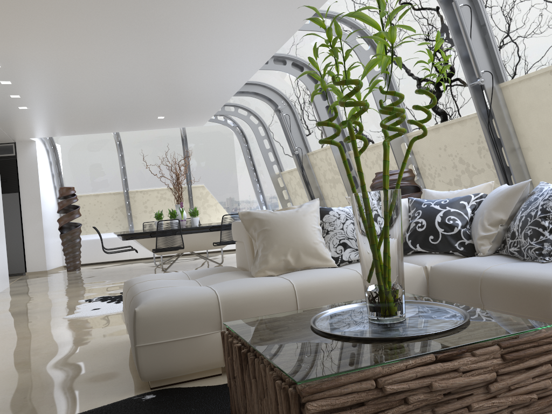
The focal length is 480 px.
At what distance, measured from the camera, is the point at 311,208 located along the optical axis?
3429mm

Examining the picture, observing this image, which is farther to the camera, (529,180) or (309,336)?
(529,180)

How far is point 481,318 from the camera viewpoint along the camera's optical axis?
180 centimetres

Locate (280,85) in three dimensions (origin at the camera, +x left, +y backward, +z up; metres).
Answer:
(-0.07, -8.54, 2.16)

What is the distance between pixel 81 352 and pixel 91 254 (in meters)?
8.56

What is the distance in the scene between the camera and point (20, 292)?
24.0ft

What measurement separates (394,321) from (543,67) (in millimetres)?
3452

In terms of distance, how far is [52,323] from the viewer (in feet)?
15.4

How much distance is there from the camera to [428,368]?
1.45 m

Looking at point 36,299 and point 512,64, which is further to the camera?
point 36,299

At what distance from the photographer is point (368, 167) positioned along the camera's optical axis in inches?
284

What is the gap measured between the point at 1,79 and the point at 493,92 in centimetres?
586

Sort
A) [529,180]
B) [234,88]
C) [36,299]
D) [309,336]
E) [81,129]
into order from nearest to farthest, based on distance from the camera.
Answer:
[309,336]
[529,180]
[36,299]
[234,88]
[81,129]

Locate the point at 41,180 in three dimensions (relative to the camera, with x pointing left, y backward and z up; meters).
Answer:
(5.20, -10.61, 0.58)

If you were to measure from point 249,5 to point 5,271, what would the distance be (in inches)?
252

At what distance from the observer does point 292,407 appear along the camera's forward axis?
1338 millimetres

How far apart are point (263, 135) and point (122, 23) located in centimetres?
610

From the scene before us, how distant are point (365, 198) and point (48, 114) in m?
7.76

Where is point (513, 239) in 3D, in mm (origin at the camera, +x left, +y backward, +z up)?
(-1433, -2885, -194)

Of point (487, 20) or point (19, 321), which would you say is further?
point (19, 321)

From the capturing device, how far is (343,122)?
2037 millimetres

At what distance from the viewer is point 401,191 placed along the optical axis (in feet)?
18.3

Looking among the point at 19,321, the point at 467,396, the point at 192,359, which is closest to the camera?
the point at 467,396
